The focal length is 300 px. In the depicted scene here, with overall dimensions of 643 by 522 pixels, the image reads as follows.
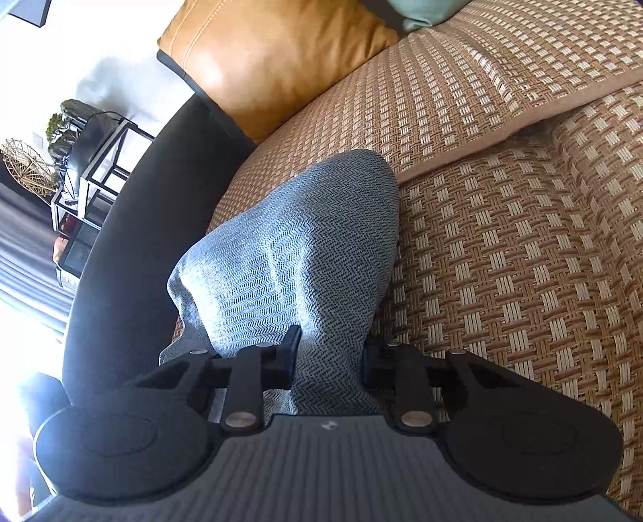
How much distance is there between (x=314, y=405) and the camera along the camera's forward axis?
0.098 metres

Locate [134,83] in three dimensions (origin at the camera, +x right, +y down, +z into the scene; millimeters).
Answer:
(-638, -616, 682)

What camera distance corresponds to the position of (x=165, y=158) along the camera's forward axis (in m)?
0.596

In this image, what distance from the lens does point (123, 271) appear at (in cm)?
49.2

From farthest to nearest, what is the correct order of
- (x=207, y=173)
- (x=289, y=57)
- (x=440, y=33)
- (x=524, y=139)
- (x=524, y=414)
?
(x=207, y=173)
(x=289, y=57)
(x=440, y=33)
(x=524, y=139)
(x=524, y=414)

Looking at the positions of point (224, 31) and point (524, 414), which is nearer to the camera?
point (524, 414)

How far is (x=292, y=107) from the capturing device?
1.825 feet

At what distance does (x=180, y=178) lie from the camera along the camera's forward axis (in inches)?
24.33

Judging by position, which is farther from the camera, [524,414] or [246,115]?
[246,115]

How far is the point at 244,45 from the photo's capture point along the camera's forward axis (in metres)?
0.440

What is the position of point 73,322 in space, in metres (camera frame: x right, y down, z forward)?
(-0.475, 0.092, 0.400)

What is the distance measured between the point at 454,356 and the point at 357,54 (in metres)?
0.536

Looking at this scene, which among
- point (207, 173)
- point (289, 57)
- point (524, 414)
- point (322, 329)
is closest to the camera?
point (524, 414)

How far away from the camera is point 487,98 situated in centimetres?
19.0

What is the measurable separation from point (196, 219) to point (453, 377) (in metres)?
0.675

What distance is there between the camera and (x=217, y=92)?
0.547 meters

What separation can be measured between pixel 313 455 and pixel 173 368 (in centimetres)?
5.3

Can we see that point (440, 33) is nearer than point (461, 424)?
No

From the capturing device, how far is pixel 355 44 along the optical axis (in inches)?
16.29

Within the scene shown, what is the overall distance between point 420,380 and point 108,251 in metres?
0.613

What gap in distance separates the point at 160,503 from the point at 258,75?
2.099 ft

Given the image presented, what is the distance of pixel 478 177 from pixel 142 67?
0.996 meters

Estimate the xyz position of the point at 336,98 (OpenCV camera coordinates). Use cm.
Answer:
(0.9, -28.7, 43.7)
